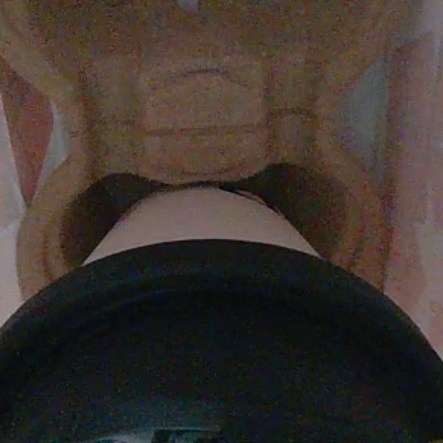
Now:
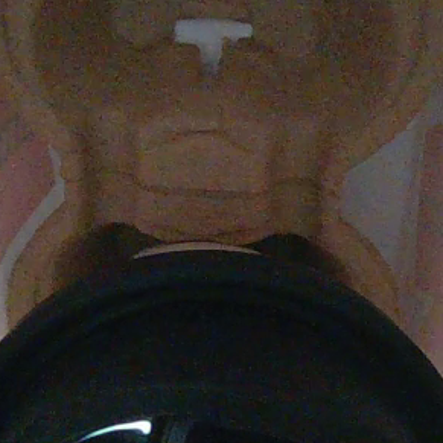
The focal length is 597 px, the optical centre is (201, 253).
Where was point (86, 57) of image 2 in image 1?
[70, 9]
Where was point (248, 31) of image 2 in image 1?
out of view
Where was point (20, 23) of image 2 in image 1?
out of view
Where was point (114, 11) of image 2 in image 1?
out of view
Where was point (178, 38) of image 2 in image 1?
out of view
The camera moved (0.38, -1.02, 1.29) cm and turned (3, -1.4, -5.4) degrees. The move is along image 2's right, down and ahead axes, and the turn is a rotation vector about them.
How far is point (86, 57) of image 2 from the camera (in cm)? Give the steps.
Match in image 1: (70, 9)
Lens distortion: small
With the camera's turn undone = (70, 9) rotated by (-3, 1.4, 5.4) degrees = (109, 36)
Disparity in x = 109 - 86 = 23 px
Pixels from centre = 109 - 201 = -92 px
Depth = (focal length * move right - pixels from centre * move ahead) / disparity = (597 * 0.38 - (-92) * 1.29) / 23 = (226.86 - (-118.68)) / 23 = 345.54 / 23 = 15.0 cm
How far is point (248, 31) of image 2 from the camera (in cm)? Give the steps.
Match in image 1: out of view, so can't triangulate
Estimated depth ≈ 16.9 cm
